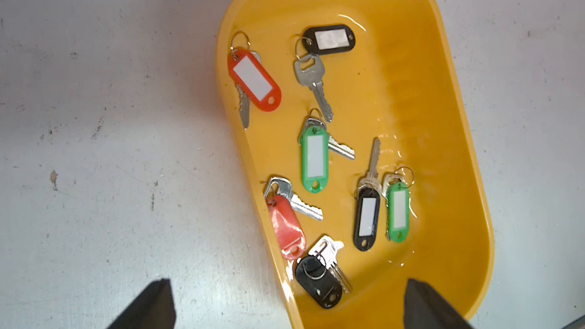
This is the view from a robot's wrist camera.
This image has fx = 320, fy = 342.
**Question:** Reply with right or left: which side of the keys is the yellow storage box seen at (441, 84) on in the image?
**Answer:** right

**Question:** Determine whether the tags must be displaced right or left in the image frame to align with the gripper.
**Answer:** right

